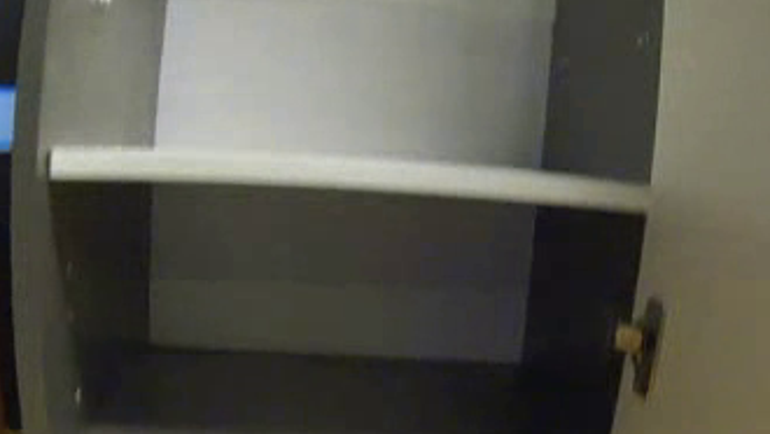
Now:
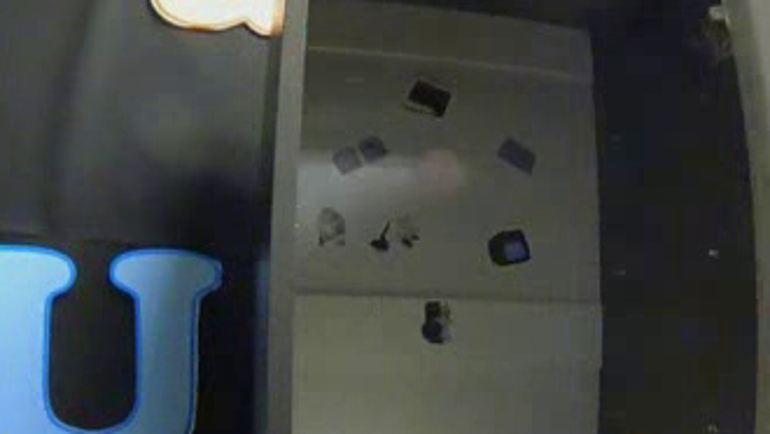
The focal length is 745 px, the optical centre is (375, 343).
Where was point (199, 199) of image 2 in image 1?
out of view
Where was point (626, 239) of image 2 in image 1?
out of view
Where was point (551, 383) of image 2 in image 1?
[492, 44]
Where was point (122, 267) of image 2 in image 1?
out of view
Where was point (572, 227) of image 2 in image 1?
out of view
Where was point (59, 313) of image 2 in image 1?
out of view
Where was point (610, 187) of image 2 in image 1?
out of view
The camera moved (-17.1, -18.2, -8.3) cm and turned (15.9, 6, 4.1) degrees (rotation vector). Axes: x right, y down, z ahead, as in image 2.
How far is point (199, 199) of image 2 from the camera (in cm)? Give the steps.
Same point in image 1: out of view, so can't triangulate
Depth ≈ 87.5 cm
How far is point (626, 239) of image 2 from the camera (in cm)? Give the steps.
Same point in image 1: out of view, so can't triangulate
Depth ≈ 74.7 cm
